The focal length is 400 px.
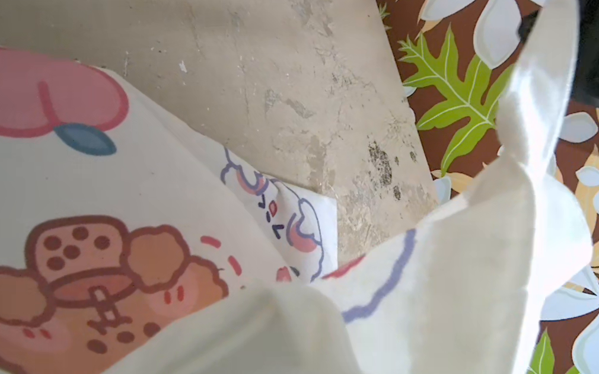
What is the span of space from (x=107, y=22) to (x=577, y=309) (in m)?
0.690

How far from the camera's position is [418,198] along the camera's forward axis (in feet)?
1.857

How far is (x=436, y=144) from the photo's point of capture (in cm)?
68.9

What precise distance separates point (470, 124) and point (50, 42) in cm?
58.0

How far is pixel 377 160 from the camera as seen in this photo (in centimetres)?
49.9

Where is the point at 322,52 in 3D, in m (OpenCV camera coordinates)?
(0.031, -0.147, 0.470)

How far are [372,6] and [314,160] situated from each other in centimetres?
34.4

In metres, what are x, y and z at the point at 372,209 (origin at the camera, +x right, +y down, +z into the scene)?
(0.089, 0.025, 0.462)

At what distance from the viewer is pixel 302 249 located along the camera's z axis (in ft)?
1.024

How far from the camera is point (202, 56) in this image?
0.333m

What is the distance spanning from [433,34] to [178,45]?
0.493 metres

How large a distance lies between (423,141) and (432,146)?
19mm

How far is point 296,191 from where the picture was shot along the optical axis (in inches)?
13.02

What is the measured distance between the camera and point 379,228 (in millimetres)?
463

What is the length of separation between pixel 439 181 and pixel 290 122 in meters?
0.406

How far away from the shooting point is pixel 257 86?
0.371m

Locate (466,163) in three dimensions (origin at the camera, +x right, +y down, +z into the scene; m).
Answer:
(0.293, -0.039, 0.656)

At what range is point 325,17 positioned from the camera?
49.8cm
